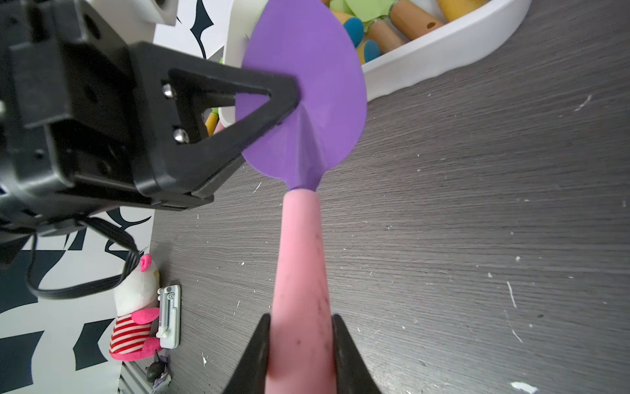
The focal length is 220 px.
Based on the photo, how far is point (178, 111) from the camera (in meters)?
0.103

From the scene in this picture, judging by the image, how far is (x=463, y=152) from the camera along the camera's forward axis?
19.3 cm

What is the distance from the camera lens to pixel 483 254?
0.175 meters

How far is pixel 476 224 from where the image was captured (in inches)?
7.10

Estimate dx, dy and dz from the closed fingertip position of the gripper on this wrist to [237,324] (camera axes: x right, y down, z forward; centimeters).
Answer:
(-10.3, 13.3, 25.0)

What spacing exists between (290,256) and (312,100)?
7.6 centimetres

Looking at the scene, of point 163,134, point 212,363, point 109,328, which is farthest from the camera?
point 109,328

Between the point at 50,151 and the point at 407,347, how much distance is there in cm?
25.7

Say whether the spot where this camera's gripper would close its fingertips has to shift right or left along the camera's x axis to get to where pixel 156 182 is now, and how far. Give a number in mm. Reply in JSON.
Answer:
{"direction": "left", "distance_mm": 65}

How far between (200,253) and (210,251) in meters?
0.037

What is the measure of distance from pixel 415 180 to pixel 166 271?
1.853 ft

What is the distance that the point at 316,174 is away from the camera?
0.111 metres

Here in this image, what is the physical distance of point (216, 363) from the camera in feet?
1.189

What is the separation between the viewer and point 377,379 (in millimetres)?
62

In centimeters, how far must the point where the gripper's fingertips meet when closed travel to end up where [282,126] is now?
9.1

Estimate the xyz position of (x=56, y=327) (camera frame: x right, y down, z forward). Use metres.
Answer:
(-0.567, 0.275, 0.504)

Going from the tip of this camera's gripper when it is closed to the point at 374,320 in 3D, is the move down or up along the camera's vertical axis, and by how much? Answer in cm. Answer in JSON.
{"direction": "down", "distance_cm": 6.2}

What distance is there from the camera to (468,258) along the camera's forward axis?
0.180 meters

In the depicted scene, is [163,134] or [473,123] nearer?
[163,134]

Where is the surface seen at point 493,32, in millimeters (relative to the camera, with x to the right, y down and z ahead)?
(138, -111, 158)

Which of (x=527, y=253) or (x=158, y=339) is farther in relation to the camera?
(x=158, y=339)

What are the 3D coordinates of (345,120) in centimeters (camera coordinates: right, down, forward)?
(2.2, -3.7, 11.3)

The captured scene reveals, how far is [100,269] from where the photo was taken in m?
0.573

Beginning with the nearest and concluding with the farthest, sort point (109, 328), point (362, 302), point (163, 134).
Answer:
point (163, 134) → point (362, 302) → point (109, 328)

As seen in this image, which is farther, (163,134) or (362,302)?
(362,302)

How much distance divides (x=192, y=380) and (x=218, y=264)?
20.0 centimetres

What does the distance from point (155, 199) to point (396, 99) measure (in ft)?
0.785
